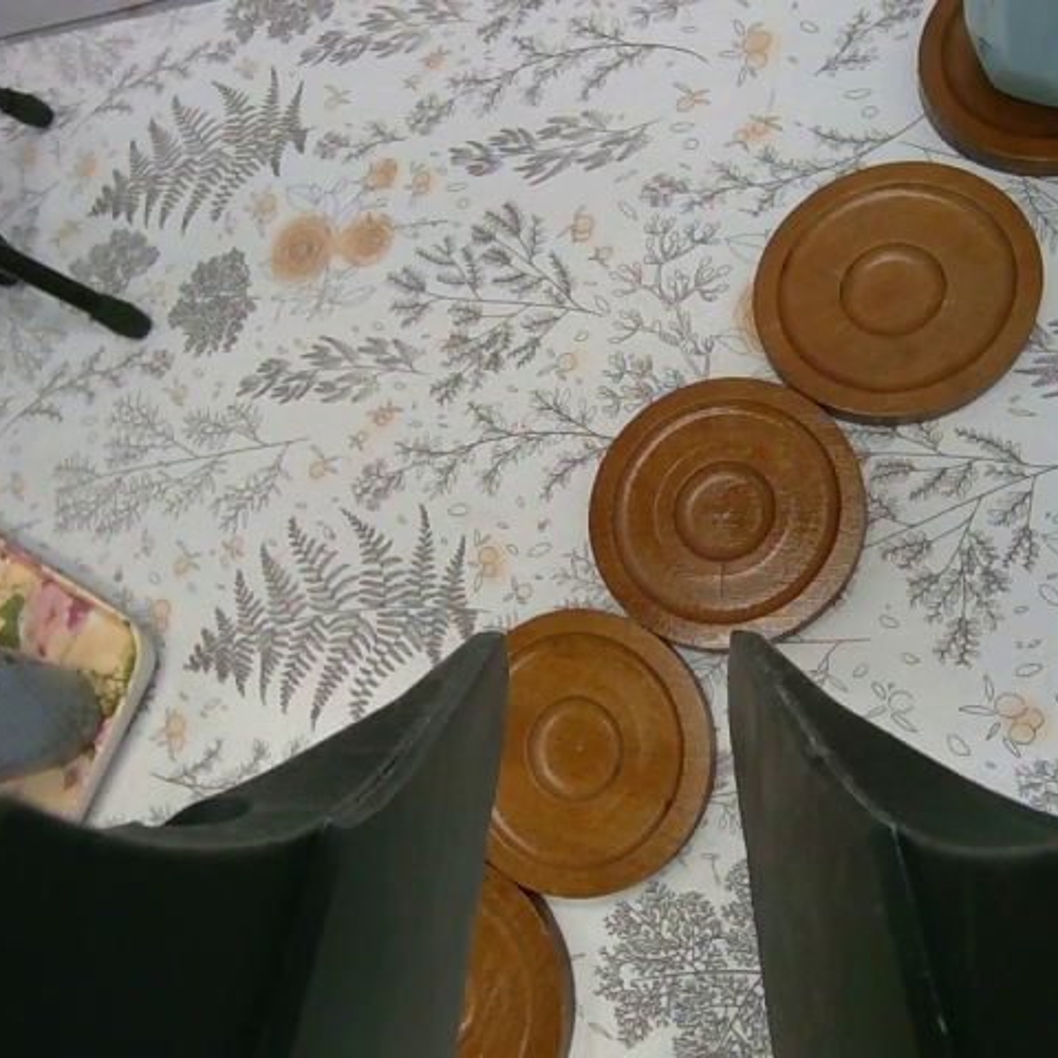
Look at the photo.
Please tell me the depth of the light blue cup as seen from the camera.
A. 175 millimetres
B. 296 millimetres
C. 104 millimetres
B.
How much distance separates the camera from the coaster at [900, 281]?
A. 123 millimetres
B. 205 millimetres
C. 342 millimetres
C.
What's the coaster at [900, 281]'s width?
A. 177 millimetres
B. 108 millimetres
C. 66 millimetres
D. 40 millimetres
B.
